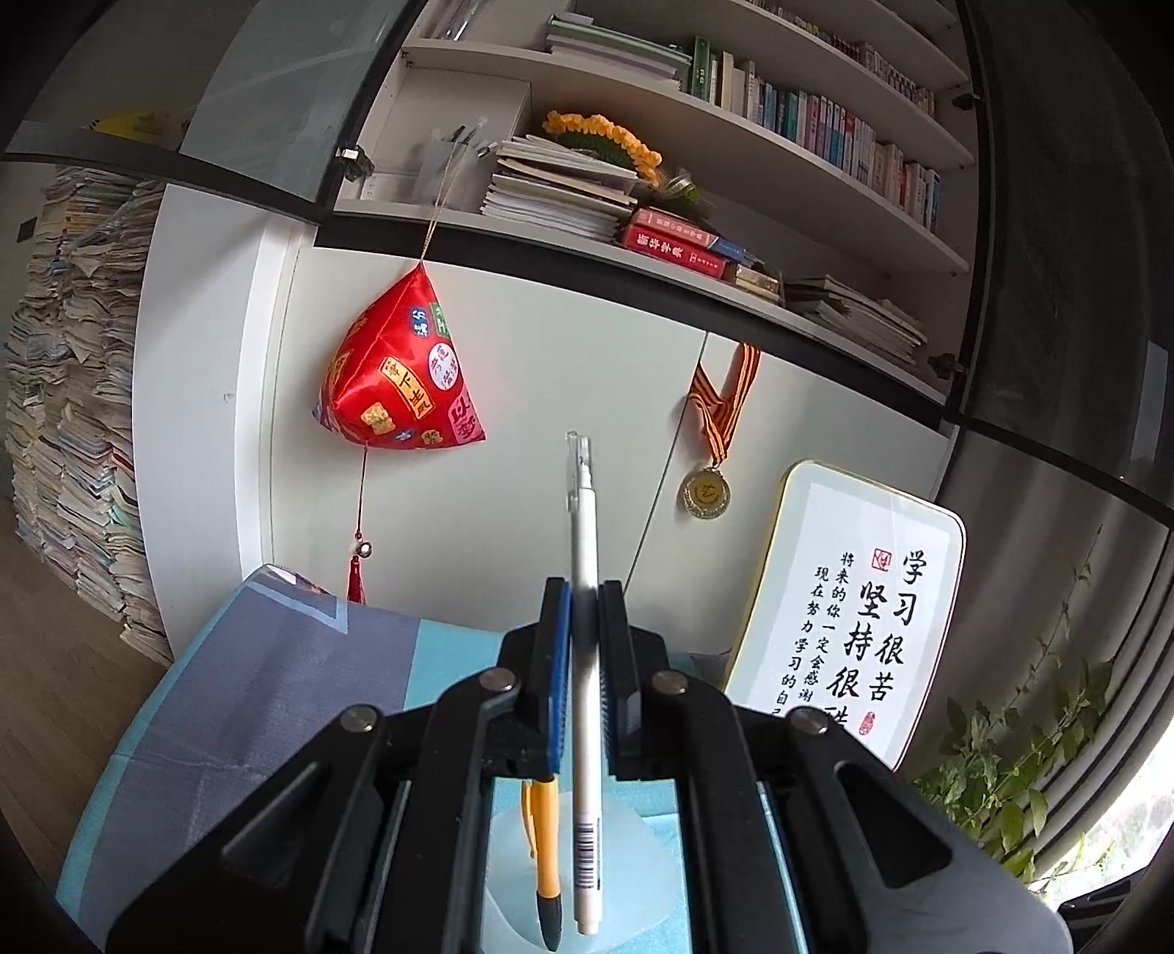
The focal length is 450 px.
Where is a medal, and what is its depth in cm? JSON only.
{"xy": [703, 492], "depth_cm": 57.1}
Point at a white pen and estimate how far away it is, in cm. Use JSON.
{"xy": [580, 494], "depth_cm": 13.7}
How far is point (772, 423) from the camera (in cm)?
56.4
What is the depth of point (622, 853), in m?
0.132
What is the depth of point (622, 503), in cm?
57.4
